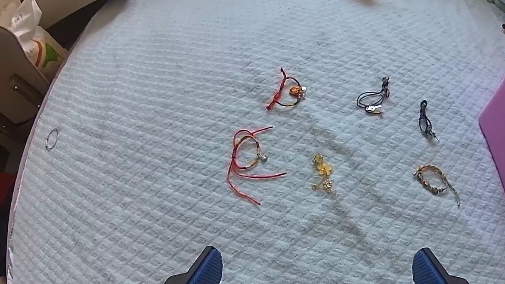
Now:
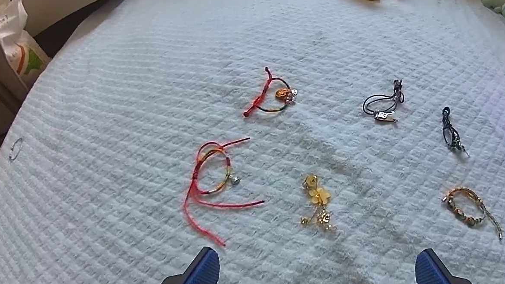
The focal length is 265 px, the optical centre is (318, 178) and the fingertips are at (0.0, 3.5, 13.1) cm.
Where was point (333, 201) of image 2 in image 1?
[333, 172]
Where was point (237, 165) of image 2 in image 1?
[264, 147]
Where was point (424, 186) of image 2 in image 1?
[400, 163]
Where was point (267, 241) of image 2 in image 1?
[289, 200]
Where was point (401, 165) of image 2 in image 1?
[384, 147]
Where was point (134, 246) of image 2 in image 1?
[190, 209]
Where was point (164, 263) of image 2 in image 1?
[215, 219]
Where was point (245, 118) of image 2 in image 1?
[267, 111]
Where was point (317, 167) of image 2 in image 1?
[323, 148]
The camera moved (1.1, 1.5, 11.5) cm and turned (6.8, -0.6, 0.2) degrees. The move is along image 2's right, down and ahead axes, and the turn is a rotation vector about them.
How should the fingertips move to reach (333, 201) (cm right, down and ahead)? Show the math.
Match in image 1: (333, 172)
Lens distortion: small
With the camera's turn undone = (333, 172) rotated by (-6.8, 0.6, -0.2) degrees = (336, 203)
Disparity in x = 336 - 333 = 3 px, too small to triangulate
Estimated depth ~ 26.3 cm
Right of the camera = (x - centre x) * depth / focal length = (333 - 318) * 26.3 / 265 = 1.5 cm
Down from the camera = (y - centre y) * depth / focal length = (201 - 178) * 26.3 / 265 = 2.3 cm
From the fingertips = (right, down, depth) - fingertips = (1.5, 2.3, 26.3) - (0.0, 3.5, 13.1) = (1.5, -1.2, 13.2) cm
Between the fingers? no
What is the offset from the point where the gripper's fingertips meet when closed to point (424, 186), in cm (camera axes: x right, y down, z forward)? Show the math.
Match in image 1: (400, 163)
Lens distortion: too large to triangulate
Estimated depth ~ 28.5 cm
Right of the camera ~ 12.1 cm
Down from the camera ~ 0.9 cm
From the fingertips = (right, down, depth) - fingertips = (12.1, 0.9, 28.5) - (0.0, 3.5, 13.1) = (12.1, -2.6, 15.4) cm
Between the fingers? no
